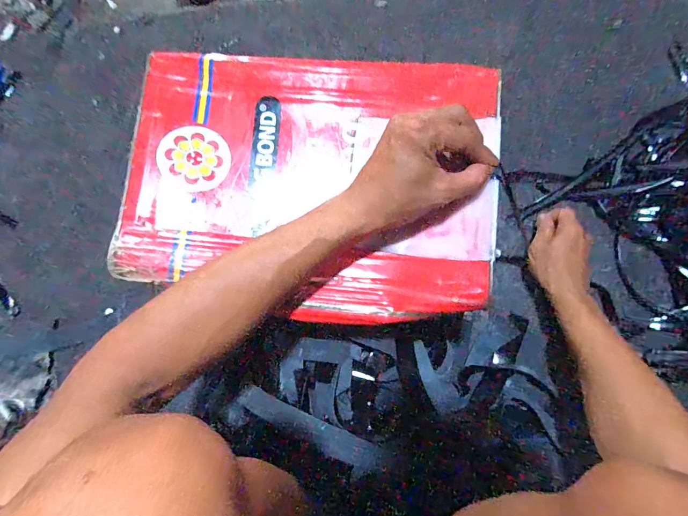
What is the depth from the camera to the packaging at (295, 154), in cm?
35.0
